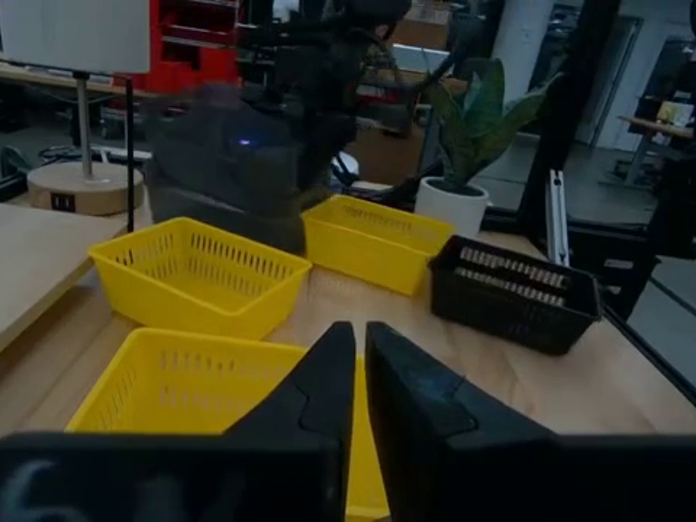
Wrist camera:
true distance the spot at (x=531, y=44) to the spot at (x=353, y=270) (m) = 4.10
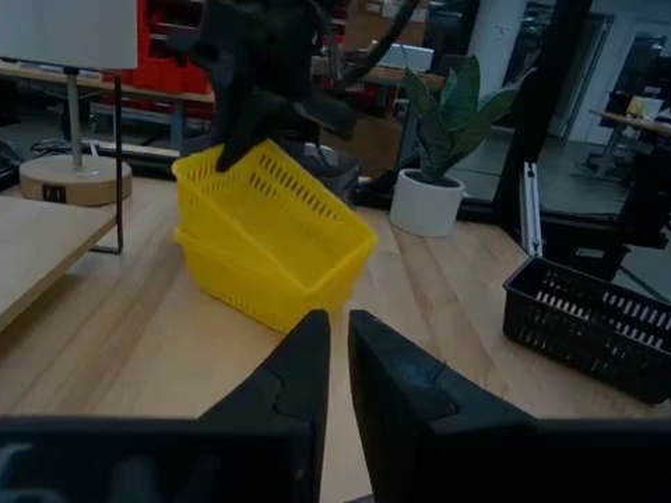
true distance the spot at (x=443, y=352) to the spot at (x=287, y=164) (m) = 0.22
